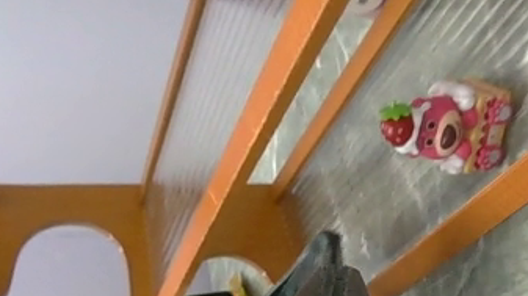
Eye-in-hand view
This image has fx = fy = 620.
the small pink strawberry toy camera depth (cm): 34.2
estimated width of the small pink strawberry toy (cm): 5.1
